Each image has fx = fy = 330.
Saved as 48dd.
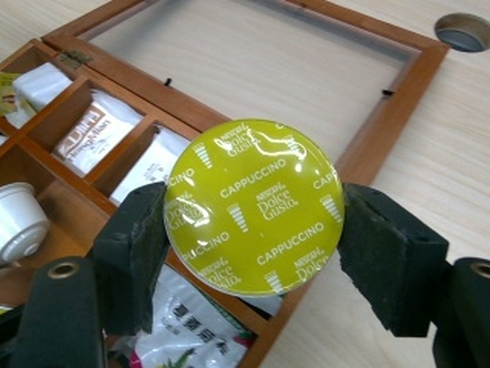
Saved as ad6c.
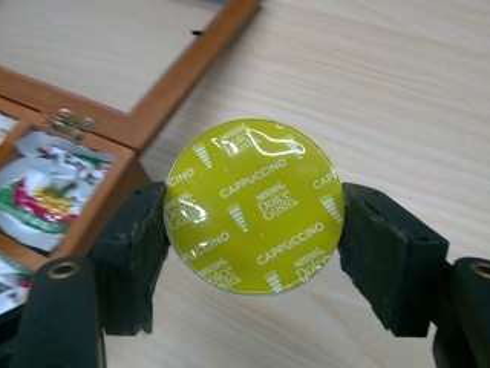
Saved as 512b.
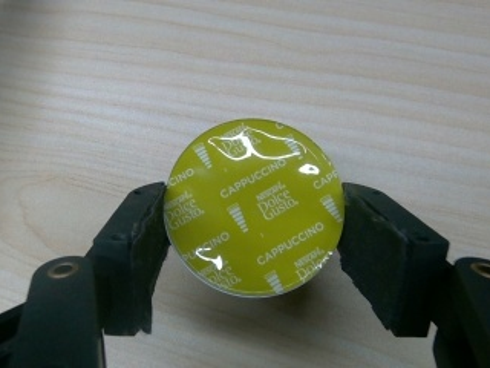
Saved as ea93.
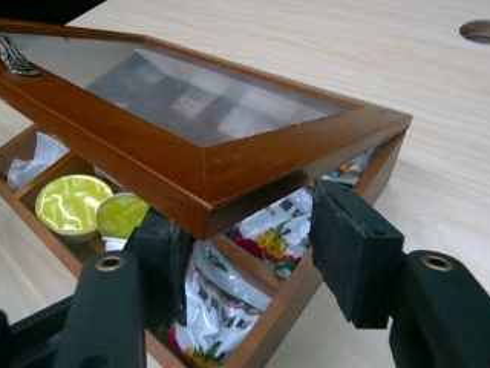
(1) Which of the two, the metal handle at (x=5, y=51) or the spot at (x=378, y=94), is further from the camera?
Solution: The spot at (x=378, y=94), by depth.
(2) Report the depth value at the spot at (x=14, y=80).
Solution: The spot at (x=14, y=80) sits about 4.7 in away.
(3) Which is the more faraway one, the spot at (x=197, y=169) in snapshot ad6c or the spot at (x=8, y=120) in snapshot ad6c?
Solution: The spot at (x=8, y=120) in snapshot ad6c is more distant.
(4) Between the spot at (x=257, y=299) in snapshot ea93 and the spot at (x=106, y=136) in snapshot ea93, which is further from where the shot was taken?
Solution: The spot at (x=257, y=299) in snapshot ea93 is farther.
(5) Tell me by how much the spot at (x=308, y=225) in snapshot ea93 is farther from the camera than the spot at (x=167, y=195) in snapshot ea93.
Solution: It's 4.6 in deeper.
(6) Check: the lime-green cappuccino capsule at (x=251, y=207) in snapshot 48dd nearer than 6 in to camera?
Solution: Yep.
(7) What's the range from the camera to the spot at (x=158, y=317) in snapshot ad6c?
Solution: Somewhere near 7.1 in.
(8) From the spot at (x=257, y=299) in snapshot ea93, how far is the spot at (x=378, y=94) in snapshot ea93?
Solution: About 9.3 in apart.
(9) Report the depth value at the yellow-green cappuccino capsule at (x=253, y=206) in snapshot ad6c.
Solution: Its depth is about 3.3 in.
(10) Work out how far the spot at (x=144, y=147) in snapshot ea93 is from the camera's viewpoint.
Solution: The camera is 3.4 in from the spot at (x=144, y=147) in snapshot ea93.
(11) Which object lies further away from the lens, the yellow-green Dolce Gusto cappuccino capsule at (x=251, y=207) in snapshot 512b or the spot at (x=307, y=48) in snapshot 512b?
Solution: The spot at (x=307, y=48) in snapshot 512b lies farther out.
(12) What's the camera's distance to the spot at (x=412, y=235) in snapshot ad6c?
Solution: 2.7 in or so.
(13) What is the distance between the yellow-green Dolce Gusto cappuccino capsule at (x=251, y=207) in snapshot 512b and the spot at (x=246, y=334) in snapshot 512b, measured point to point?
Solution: I'd say 2.3 in.
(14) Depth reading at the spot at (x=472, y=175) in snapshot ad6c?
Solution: Roughly 8.6 in.
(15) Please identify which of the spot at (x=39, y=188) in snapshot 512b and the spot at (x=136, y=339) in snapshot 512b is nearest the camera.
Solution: The spot at (x=136, y=339) in snapshot 512b is closer to the camera.
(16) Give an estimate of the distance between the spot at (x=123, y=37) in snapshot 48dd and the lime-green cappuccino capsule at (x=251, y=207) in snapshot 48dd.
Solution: I'd say 11.5 in.
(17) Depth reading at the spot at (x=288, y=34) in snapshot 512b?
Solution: Approximately 6.4 in.
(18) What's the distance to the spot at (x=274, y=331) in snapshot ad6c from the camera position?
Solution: The spot at (x=274, y=331) in snapshot ad6c sits about 7.0 in away.
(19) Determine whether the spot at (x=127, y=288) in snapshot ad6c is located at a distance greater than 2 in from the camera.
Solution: Yep.
